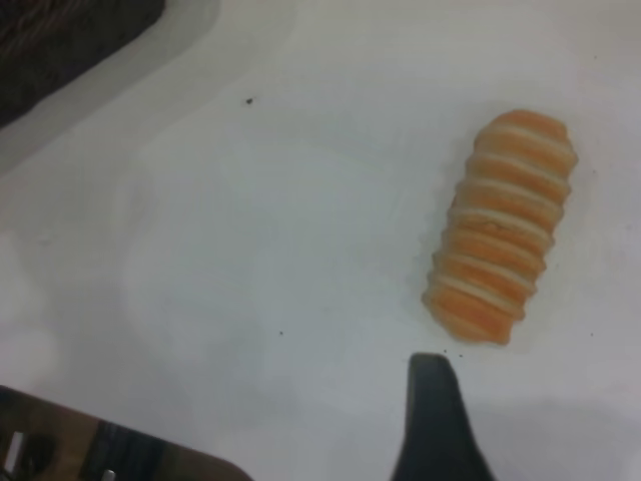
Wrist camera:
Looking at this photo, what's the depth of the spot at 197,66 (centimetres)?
47.7 centimetres

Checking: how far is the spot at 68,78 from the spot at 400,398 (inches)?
13.7 inches

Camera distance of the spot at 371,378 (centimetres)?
38.9 centimetres

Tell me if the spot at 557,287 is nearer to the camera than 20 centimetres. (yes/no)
no

